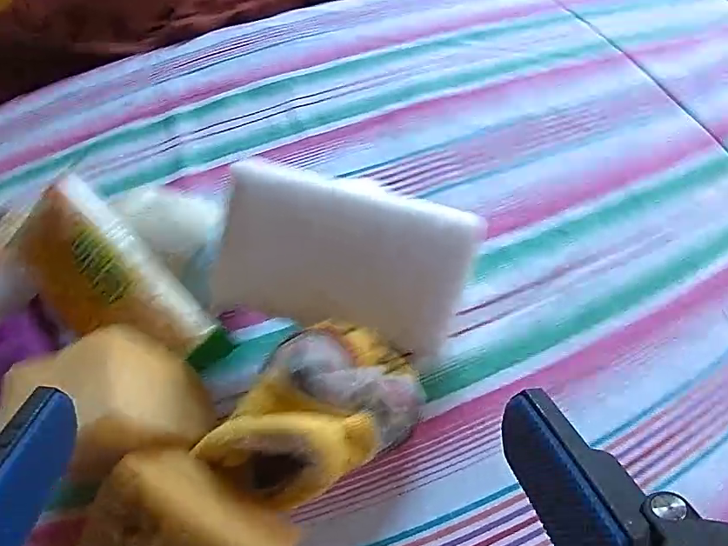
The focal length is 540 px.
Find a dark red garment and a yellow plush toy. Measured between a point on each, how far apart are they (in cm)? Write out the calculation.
Dark red garment: at (109, 6), depth ≈ 48.3 cm
Yellow plush toy: at (336, 395), depth ≈ 15.6 cm
Gap across the image ≈ 34.0 cm
Depth gap = 48.3 - 15.6 = 32.7 cm
Distance = √(gap across the image² + depth gap²) = √(34.0² + 32.7²) = 47.2 cm
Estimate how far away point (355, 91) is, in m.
0.34
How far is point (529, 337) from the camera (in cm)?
21.1
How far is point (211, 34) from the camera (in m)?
0.42
